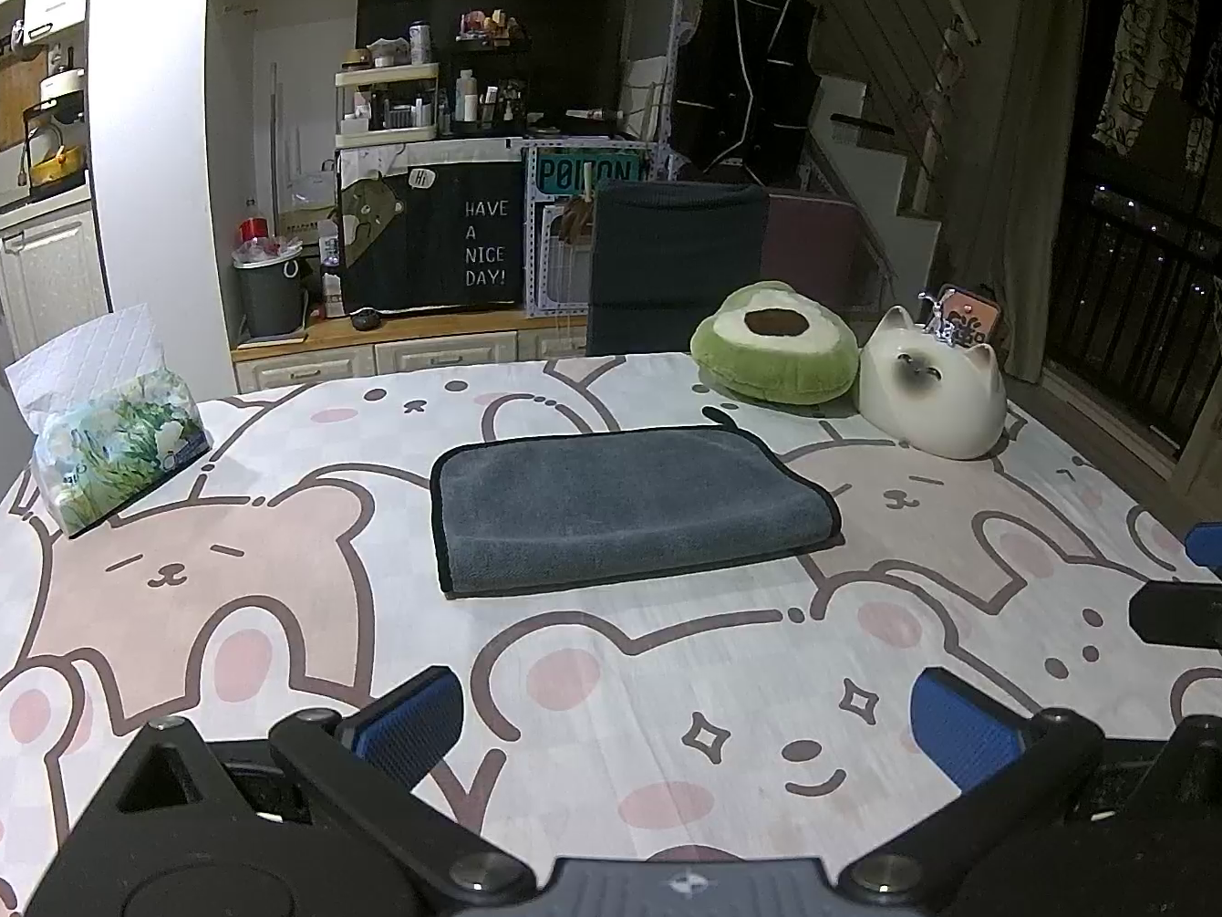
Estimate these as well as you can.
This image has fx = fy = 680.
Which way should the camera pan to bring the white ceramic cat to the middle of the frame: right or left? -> Right
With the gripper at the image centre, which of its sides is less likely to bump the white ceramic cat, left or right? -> Left
